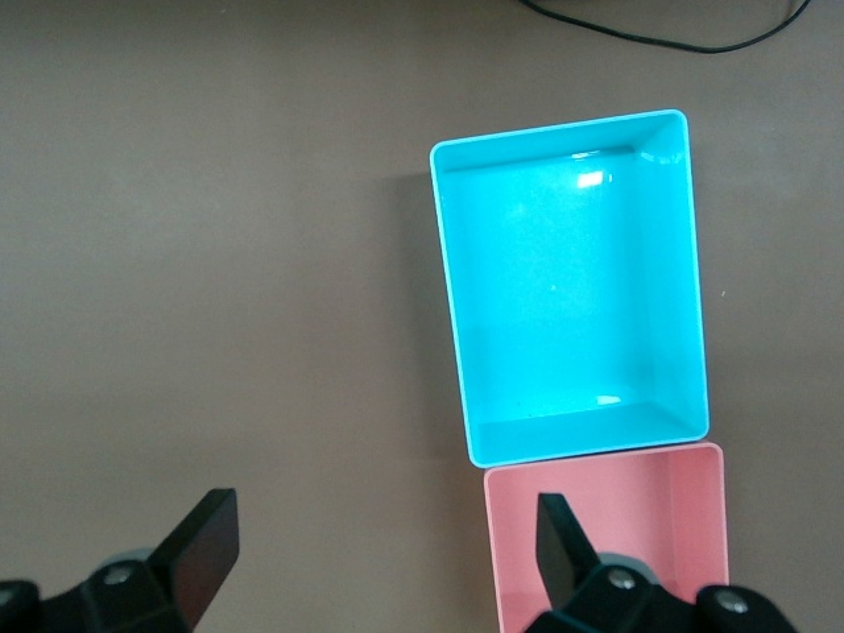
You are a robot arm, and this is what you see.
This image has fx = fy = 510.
Question: Need to align with the blue bin @ column 559, row 128: what's my horizontal and vertical correction?
Answer: Needs 13.9 centimeters right and 19.9 centimeters up to point at the blue bin @ column 559, row 128.

Question: how far forward along the approach axis is the blue bin @ column 559, row 128 relative to the finger tips
Answer: The blue bin @ column 559, row 128 is 33.1 centimeters ahead.

